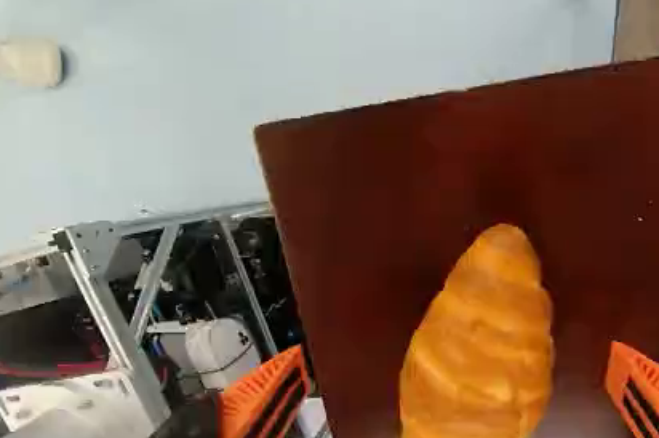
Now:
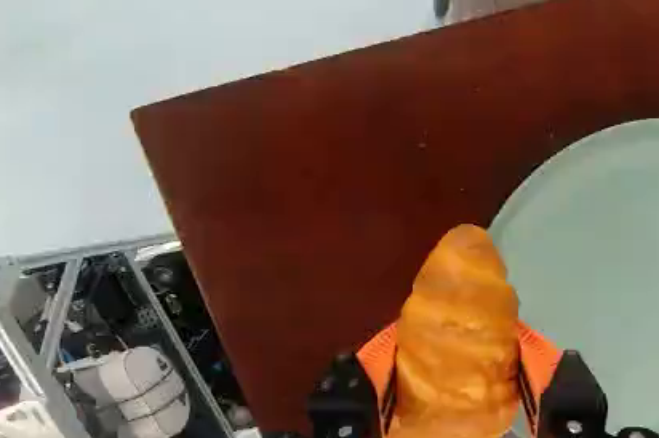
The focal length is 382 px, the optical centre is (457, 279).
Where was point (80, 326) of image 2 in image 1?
[172, 287]
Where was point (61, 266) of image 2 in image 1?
[158, 232]
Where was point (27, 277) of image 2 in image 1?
[125, 241]
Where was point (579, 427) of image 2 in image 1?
on the gripper
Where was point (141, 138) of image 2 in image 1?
[263, 165]
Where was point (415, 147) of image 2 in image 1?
[630, 222]
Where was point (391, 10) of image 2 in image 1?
out of view
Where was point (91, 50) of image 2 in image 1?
out of view
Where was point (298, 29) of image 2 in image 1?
out of view
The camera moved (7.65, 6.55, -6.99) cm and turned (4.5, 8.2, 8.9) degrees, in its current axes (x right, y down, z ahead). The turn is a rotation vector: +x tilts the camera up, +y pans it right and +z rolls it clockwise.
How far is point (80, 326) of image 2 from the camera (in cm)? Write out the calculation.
Match in image 1: (172, 287)
Lens distortion: too large to triangulate
Estimated depth ≈ 61.9 cm
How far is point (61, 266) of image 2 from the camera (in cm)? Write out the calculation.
Match in image 1: (158, 232)
Lens distortion: too large to triangulate
Estimated depth ≈ 56.3 cm
